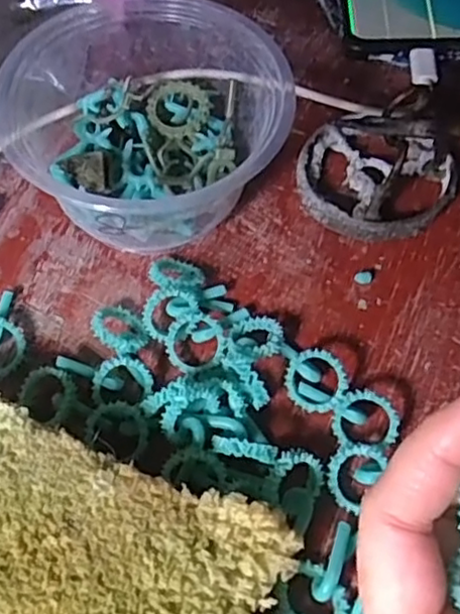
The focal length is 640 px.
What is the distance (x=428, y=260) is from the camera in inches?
11.13

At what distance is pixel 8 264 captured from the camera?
27.1cm

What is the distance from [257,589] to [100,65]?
21.9cm

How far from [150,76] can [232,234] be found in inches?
3.40

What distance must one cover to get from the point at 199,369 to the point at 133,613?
93 millimetres

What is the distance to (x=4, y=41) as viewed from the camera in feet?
1.04

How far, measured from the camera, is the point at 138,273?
272 millimetres

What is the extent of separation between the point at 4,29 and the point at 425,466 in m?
0.29

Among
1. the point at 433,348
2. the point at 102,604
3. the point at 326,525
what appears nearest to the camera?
the point at 102,604

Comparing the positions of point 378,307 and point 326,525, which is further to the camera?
point 378,307

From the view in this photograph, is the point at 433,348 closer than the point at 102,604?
No

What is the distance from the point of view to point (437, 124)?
264mm

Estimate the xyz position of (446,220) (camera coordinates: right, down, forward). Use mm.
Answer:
(95, -39, 292)

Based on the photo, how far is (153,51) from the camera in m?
0.28

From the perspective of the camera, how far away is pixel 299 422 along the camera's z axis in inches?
9.71

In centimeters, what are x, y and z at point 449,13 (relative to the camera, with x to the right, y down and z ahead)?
(11.3, -15.2, 33.0)

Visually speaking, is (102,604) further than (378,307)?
No

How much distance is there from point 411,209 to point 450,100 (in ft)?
0.25

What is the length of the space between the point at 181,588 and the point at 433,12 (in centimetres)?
29.6

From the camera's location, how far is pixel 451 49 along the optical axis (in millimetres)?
326

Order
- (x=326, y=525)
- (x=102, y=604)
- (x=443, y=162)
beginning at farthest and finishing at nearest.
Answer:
(x=443, y=162)
(x=326, y=525)
(x=102, y=604)

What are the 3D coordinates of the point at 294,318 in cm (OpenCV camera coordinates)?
(2.6, 0.4, 26.6)

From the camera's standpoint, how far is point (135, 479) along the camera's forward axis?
19.1 cm
